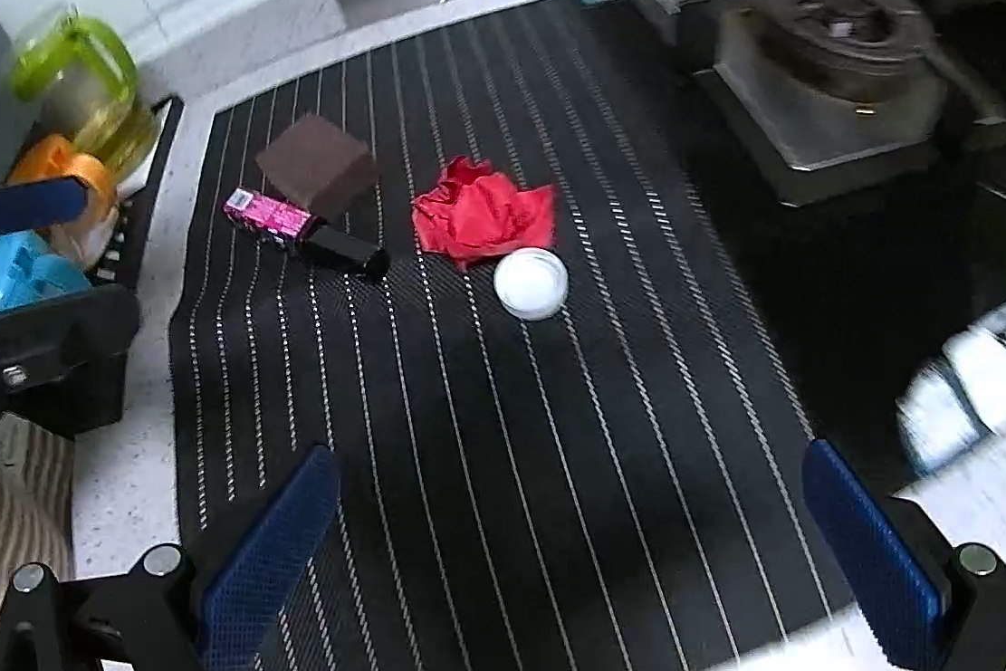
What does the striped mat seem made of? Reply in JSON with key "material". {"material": "woven fabric"}
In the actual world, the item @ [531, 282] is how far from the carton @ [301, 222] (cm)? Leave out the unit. 12.8
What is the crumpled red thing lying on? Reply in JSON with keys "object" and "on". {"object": "crumpled red thing", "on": "black striped mat"}
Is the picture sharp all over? No, parts of it are blurry, such as the white item at the right edge.
